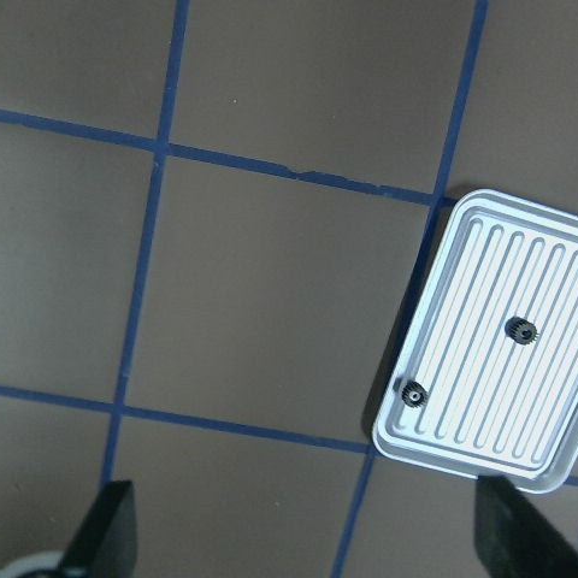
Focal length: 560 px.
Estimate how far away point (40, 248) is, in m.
0.480
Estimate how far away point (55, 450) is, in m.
0.523
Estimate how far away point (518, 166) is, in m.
0.479
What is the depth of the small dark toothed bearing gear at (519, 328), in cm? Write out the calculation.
Real size ≈ 2.7 cm
Opposite edges: (510, 319), (532, 341)
Apparent size = √((532 − 510)² + (341 − 319)²) = 31 px
Depth = focal length × real size ÷ apparent size = 560 × 2.7 ÷ 31 = 48.8 cm
